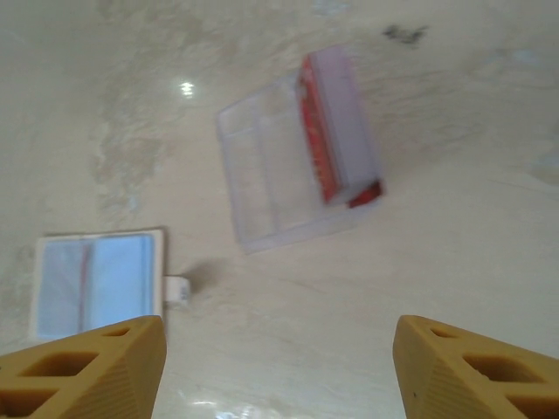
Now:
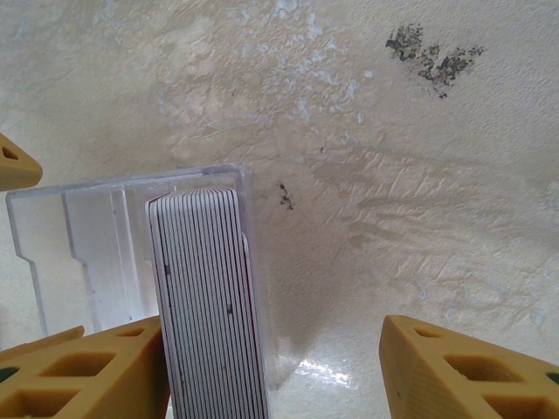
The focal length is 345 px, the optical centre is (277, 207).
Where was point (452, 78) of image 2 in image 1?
[417, 40]
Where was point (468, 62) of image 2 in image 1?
[422, 32]
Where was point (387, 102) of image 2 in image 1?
[389, 57]
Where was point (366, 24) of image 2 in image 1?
[372, 28]
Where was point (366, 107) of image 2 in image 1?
[379, 61]
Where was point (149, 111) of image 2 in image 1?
[267, 90]
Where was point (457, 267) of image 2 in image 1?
[442, 122]
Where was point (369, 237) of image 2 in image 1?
[394, 120]
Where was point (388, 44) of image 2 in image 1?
[383, 34]
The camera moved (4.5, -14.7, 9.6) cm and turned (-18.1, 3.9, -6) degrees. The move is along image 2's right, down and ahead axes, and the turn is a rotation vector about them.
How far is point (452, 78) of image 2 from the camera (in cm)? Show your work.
Same point in image 1: (417, 40)
Lens distortion: small
Corrected for the turn = (417, 40) rotated by (18.1, -3.9, 6) degrees = (445, -97)
Parallax in y = -97 - 78 = -175 px
Pixels from centre = -97 - 207 = -304 px
Depth = (focal length · move down - pixels from centre · move ahead) / parallax = (345 · (-14.7) - (-304) · 9.6) / (-175) = (-5071.5 - (-2918.4)) / (-175) = -2153.1 / (-175) = 12.3 cm
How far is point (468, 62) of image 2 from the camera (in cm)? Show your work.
Same point in image 1: (422, 32)
Lens distortion: small
Corrected for the turn = (422, 32) rotated by (18.1, -3.9, 6) degrees = (454, -107)
Parallax in y = -107 - 62 = -169 px
Pixels from centre = -107 - 207 = -314 px
Depth = (focal length · move down - pixels from centre · move ahead) / parallax = (345 · (-14.7) - (-314) · 9.6) / (-169) = (-5071.5 - (-3014.4)) / (-169) = -2057.1 / (-169) = 12.2 cm
